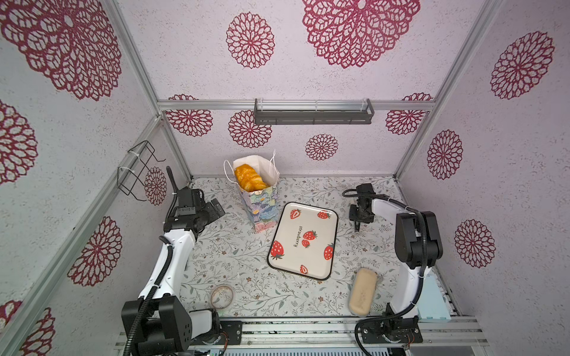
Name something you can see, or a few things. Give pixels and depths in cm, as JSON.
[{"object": "beige oblong bread loaf", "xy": [364, 283], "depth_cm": 83.8}, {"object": "clear tape roll", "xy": [223, 295], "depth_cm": 84.3}]
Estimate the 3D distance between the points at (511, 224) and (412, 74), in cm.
62.7
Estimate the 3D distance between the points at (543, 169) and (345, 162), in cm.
74.0
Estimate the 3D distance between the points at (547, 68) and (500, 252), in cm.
52.2
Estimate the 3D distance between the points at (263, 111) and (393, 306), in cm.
85.9
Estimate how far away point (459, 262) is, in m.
0.863
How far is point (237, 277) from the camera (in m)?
0.886
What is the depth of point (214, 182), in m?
1.219
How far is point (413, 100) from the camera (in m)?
0.956
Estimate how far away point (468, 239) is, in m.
0.819
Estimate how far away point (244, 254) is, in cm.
94.9
